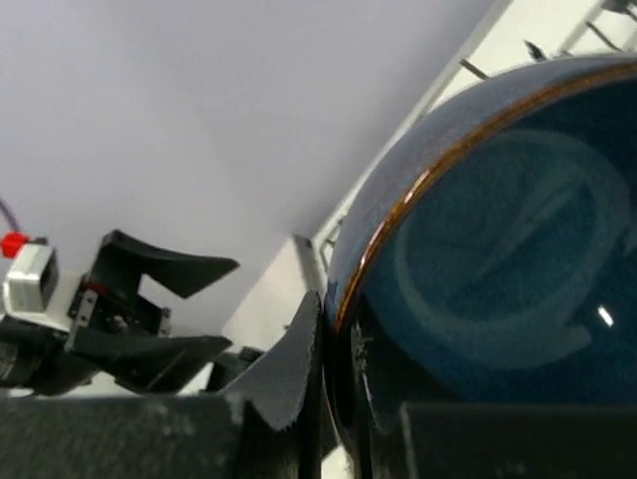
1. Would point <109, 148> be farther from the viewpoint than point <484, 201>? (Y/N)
Y
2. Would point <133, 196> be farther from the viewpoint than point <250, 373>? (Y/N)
Y
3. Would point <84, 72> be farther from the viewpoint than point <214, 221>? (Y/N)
N
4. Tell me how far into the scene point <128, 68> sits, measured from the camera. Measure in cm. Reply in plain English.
Somewhere near 71.5 centimeters.
